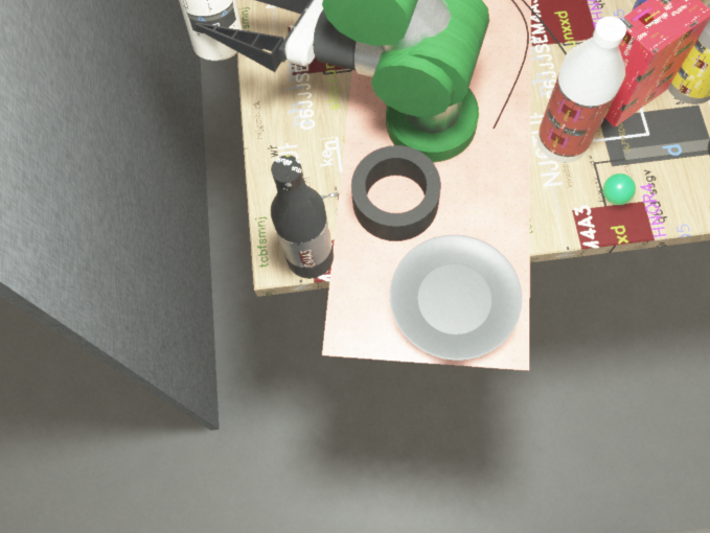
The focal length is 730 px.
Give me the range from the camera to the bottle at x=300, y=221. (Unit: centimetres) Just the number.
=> 77.0
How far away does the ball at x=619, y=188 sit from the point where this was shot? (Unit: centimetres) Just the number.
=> 90.0
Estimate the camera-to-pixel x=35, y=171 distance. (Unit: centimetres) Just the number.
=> 89.5
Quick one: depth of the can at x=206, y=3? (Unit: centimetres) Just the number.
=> 86.1
